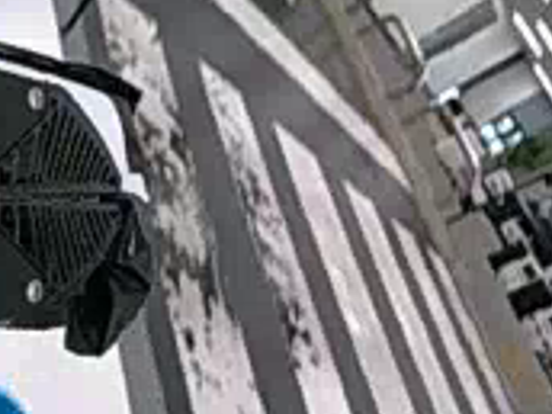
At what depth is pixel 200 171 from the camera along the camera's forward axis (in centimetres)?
284.8

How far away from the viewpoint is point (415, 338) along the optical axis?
433.4 centimetres

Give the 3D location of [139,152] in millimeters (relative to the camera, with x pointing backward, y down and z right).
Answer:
(-2495, -193, -473)

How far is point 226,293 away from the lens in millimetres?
2525

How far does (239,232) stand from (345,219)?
62.30 inches

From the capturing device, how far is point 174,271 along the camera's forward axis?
2297mm

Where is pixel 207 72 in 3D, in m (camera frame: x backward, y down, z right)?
(-3.522, -0.677, -0.338)

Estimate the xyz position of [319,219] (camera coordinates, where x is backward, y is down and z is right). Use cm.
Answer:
(-386.3, 7.0, 24.7)

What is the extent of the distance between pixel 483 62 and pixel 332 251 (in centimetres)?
500.2

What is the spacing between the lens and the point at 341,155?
5.075m

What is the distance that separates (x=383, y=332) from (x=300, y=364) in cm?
121.6

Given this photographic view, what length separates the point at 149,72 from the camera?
115.09 inches

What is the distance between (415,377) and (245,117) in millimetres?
1755

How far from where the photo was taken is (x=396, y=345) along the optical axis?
3.936 metres

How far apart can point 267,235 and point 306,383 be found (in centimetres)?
71.8

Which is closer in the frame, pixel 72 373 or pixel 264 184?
pixel 72 373

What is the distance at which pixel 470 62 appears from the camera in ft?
26.073

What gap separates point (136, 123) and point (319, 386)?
4.075 feet

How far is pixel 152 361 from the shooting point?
195.6 cm
